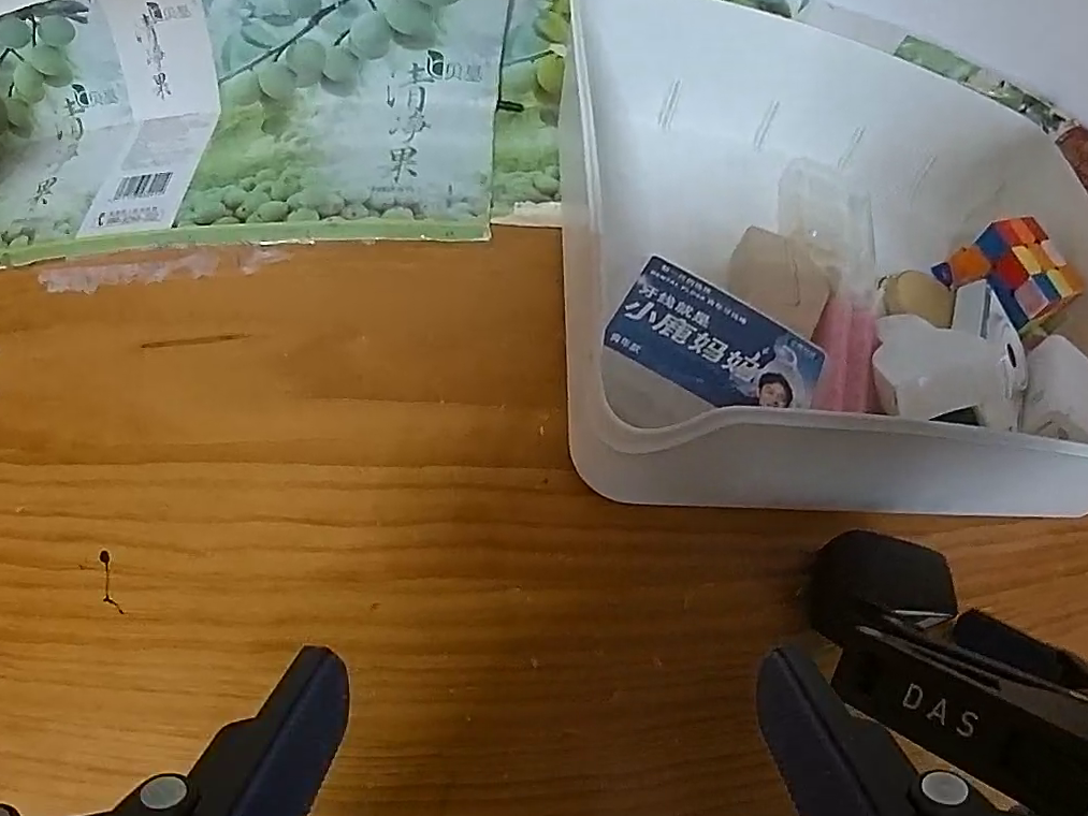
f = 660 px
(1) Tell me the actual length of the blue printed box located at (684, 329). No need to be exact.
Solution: Approximately 8 cm.
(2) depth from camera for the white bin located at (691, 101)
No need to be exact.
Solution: Approximately 31 cm.
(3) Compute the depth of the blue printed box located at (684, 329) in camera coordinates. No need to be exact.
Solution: Approximately 23 cm.
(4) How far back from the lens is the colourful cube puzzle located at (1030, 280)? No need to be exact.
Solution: Approximately 26 cm.
